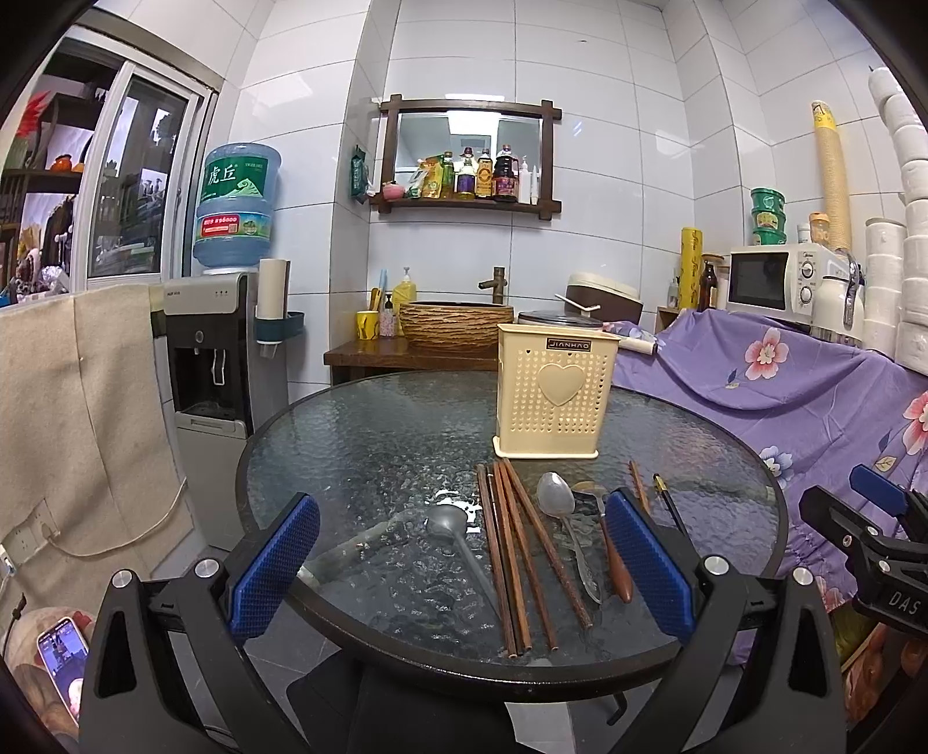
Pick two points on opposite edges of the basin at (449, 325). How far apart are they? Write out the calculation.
Physical size ≈ 14.4 cm
Opposite edges: (454, 349), (456, 302)
Size in the image = sqrt((456 - 454)^2 + (349 - 302)^2) = 47 px
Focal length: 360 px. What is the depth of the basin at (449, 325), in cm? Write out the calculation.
Distance from the camera = focal length * physical size / size in the image = 360 * 14.4 / 47 = 110.3 cm
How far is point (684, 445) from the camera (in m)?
0.475
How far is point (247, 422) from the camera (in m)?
0.888
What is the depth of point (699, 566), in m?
0.064
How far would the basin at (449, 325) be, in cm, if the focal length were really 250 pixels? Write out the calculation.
Distance from the camera = focal length * physical size / size in the image = 250 * 14.4 / 47 = 76.6 cm
